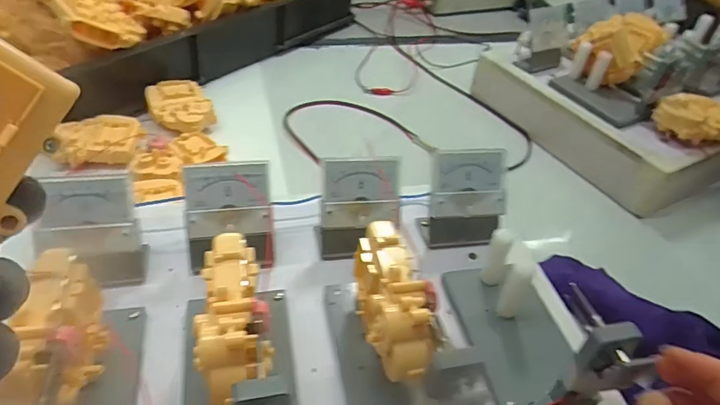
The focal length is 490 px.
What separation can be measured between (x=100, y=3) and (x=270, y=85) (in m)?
0.238

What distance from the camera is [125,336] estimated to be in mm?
328

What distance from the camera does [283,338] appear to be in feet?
1.119

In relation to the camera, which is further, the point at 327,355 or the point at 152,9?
the point at 152,9

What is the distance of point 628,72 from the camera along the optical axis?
61.2 cm

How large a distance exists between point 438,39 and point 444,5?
12.1cm

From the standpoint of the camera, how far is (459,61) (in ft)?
2.800

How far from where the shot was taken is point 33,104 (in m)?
0.154

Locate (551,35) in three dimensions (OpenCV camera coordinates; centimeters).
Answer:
(26.8, -23.4, 68.1)

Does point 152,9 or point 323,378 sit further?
point 152,9

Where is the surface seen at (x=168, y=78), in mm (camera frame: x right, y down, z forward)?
(-260, -169, 662)

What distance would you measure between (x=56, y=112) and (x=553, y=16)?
0.677 metres

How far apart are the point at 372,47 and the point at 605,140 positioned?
0.444m

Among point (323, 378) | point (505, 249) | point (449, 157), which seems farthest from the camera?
point (449, 157)

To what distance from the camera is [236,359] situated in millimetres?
251

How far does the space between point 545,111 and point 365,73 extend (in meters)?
0.299

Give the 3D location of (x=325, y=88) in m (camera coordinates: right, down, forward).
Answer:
(-0.053, -0.174, 0.742)

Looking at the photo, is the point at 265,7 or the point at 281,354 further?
the point at 265,7

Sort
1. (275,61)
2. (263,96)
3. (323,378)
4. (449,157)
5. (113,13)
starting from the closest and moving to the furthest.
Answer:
(323,378)
(449,157)
(113,13)
(263,96)
(275,61)

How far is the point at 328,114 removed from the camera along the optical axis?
65.5 cm

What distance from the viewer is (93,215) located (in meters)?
0.338

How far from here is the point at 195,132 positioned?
590mm

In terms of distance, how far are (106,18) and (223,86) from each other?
0.177 m
